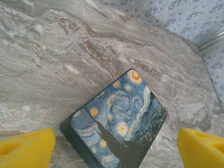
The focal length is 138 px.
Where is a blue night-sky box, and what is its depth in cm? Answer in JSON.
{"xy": [120, 120], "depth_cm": 22.4}
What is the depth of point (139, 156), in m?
0.218
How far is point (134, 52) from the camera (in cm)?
42.4
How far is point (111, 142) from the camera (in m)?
0.202
